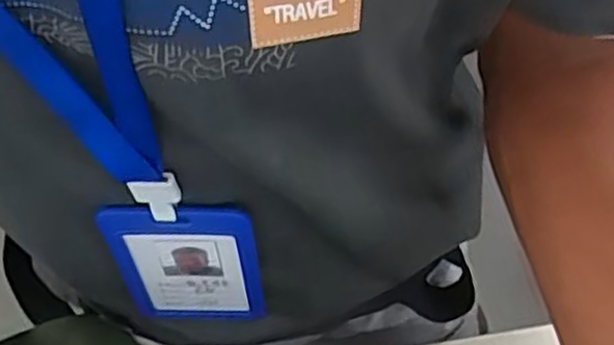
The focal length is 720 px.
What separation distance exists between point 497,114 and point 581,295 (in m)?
0.094

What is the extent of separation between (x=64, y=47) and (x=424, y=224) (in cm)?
22.4

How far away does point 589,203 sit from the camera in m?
0.316

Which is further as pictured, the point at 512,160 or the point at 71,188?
the point at 512,160

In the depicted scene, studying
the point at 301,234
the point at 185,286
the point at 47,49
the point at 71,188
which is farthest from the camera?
the point at 185,286

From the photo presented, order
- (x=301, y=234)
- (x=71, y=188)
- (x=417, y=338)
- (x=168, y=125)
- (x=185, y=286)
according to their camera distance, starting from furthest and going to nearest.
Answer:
(x=417, y=338)
(x=185, y=286)
(x=301, y=234)
(x=71, y=188)
(x=168, y=125)

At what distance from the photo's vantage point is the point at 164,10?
0.668 ft

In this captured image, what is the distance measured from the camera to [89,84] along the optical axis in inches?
9.84

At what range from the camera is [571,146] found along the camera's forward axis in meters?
0.321

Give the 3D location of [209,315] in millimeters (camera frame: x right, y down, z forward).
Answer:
(-54, 79, 405)

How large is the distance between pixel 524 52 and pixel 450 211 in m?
0.112

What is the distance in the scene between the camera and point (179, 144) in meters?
0.275

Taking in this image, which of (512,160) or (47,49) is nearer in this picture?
(47,49)

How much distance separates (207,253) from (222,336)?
0.090m

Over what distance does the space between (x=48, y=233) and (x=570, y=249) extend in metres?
0.241

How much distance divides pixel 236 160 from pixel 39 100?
0.074 meters

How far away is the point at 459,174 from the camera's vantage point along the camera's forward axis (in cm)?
43.2

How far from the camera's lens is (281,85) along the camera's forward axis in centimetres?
24.0

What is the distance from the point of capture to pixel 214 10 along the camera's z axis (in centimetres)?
20.4

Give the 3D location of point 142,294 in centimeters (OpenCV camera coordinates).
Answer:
(-8.6, 6.4, 38.7)

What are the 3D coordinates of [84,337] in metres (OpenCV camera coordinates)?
(-0.122, 0.090, 0.405)

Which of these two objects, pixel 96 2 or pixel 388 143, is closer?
pixel 96 2

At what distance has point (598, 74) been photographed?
1.063 feet
